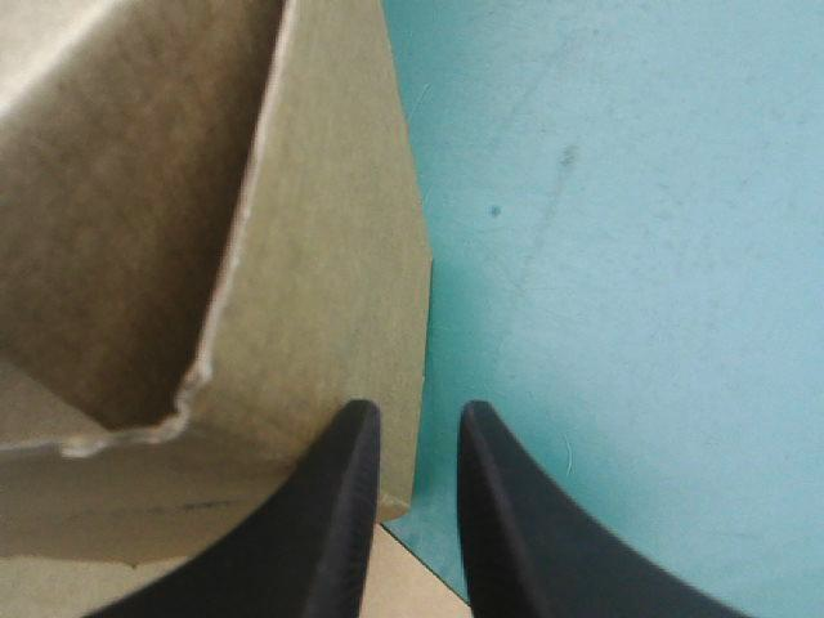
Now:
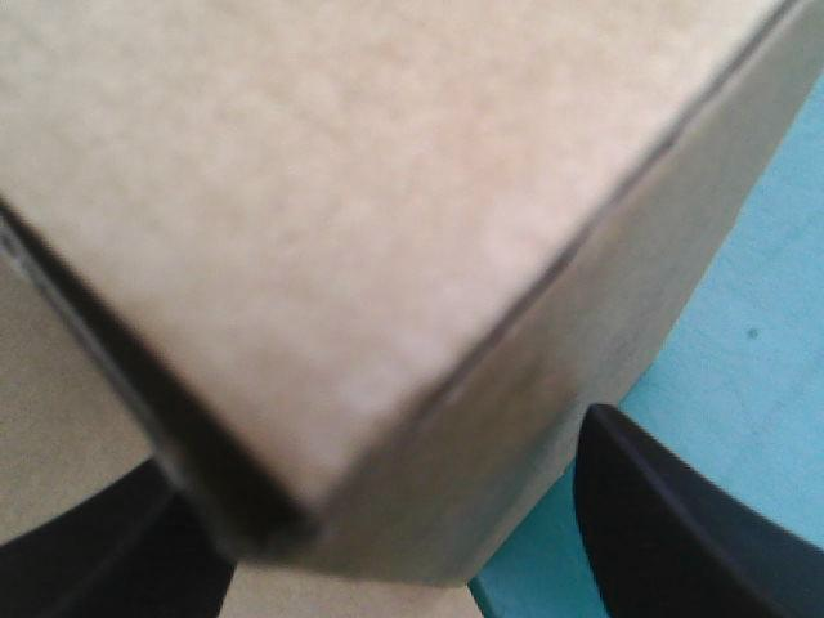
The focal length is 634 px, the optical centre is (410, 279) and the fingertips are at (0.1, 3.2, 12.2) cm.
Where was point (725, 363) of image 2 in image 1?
[483, 241]
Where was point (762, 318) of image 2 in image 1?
[499, 198]
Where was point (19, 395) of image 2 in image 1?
out of view
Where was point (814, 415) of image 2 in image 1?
[555, 256]
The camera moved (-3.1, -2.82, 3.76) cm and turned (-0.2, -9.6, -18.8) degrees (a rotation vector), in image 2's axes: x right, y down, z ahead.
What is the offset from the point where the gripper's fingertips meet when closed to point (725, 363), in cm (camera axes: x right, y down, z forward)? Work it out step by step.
Match in image 1: (483, 241)
Lens distortion: small
Corrected for the turn = (483, 241) rotated by (0.2, 9.6, 18.8) degrees = (601, 282)
Shift in x = 601 - 725 = -124 px
Pixels from centre = 601 - 410 = 191 px
Depth = (focal length * move right - pixels from centre * move ahead) / shift = (634 * (-3.1) - 191 * 3.76) / (-124) = (-1965.4 - 718.16) / (-124) = -2683.56 / (-124) = 21.6 cm
Right of the camera = (x - centre x) * depth / focal length = (725 - 410) * 21.6 / 634 = 10.7 cm
Down from the camera = (y - centre y) * depth / focal length = (363 - 279) * 21.6 / 634 = 2.9 cm
From the fingertips = (right, down, depth) - fingertips = (10.7, 2.9, 21.6) - (0.1, 3.2, 12.2) = (10.6, -0.3, 9.4) cm
Between the fingers? no
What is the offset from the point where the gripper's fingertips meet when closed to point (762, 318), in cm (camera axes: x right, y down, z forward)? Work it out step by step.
Match in image 1: (499, 198)
Lens distortion: small
Corrected for the turn = (499, 198) rotated by (0.2, 9.6, 18.8) degrees = (632, 245)
Shift in x = 632 - 762 = -130 px
Pixels from centre = 632 - 410 = 222 px
Depth = (focal length * move right - pixels from centre * move ahead) / shift = (634 * (-3.1) - 222 * 3.76) / (-130) = (-1965.4 - 834.72) / (-130) = -2800.12 / (-130) = 21.5 cm
Right of the camera = (x - centre x) * depth / focal length = (762 - 410) * 21.5 / 634 = 11.9 cm
Down from the camera = (y - centre y) * depth / focal length = (318 - 279) * 21.5 / 634 = 1.3 cm
From the fingertips = (right, down, depth) - fingertips = (11.9, 1.3, 21.5) - (0.1, 3.2, 12.2) = (11.8, -1.9, 9.3) cm
Between the fingers? no
